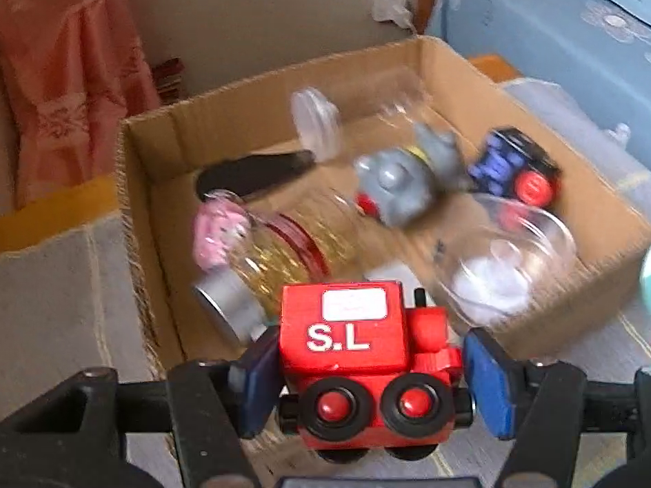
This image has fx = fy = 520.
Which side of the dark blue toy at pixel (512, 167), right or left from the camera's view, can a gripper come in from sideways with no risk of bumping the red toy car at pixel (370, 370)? right
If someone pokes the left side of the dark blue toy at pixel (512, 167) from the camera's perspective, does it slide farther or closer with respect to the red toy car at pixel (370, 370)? farther
